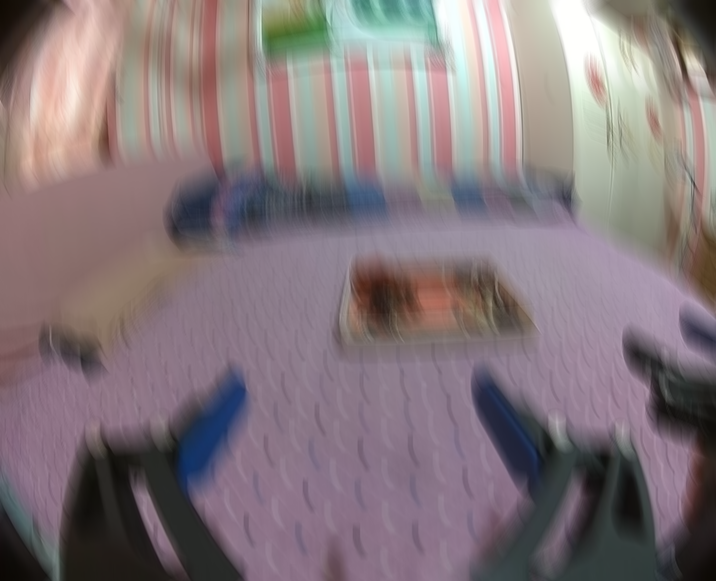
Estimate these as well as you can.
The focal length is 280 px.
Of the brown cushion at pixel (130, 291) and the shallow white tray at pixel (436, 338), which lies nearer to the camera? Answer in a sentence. Pretty sure it's the shallow white tray.
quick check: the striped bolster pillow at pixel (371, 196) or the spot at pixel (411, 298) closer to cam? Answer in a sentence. I'd say the spot at pixel (411, 298).
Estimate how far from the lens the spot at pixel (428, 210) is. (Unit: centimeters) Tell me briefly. Somewhere near 120.0 centimetres.
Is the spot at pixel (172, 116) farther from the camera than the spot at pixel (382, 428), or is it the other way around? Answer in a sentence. The spot at pixel (172, 116) is further away.
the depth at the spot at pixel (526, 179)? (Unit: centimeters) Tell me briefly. Close to 149.4 centimetres.
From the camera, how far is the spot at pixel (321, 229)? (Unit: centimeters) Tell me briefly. About 113.6 centimetres from the camera.
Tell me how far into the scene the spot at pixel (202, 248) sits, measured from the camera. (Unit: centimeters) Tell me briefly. Approximately 96.0 centimetres.
